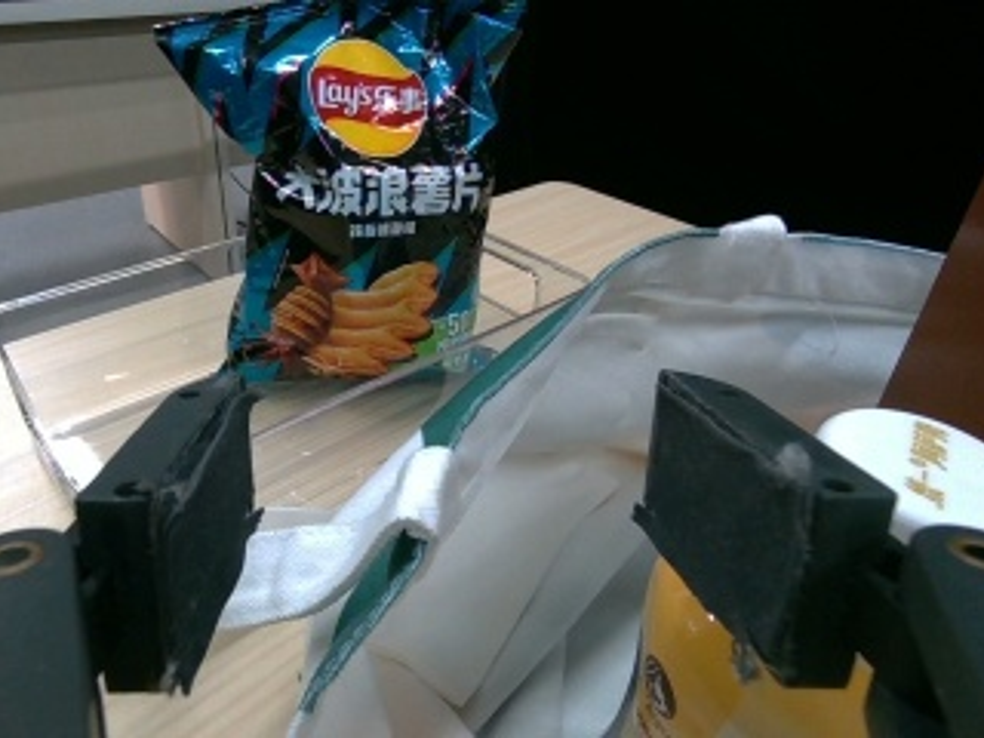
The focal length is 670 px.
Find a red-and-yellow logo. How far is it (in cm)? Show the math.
Location: (364, 90)
Opposite edges: (319, 56), (417, 140)
Apparent size = sqrt((417 - 319)^2 + (140 - 56)^2) = 129 px
Actual size: about 5.7 cm
Depth = focal length * actual size / apparent size = 670 * 5.7 / 129 = 29.6 cm
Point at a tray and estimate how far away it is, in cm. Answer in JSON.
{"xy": [115, 336], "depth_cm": 42.4}
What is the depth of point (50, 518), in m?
0.301
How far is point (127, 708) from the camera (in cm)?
23.1
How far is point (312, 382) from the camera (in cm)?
38.6
